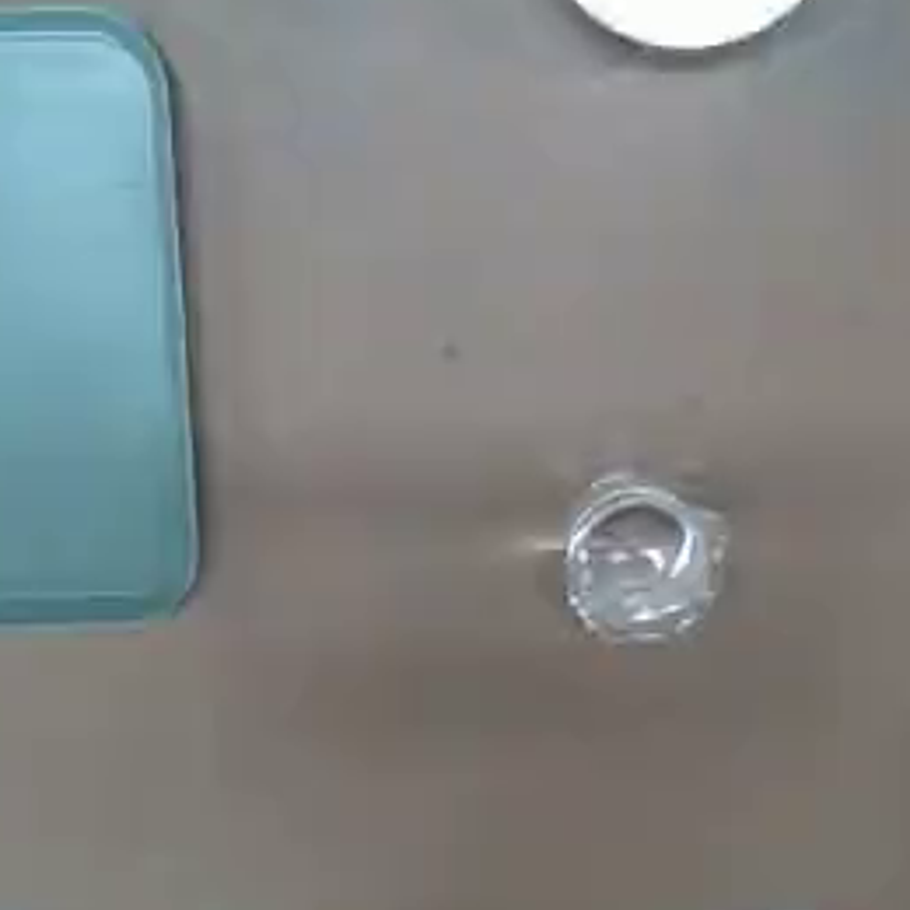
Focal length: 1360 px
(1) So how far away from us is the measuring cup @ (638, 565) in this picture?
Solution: 58.8 cm
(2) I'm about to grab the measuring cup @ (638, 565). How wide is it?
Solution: 6.9 cm
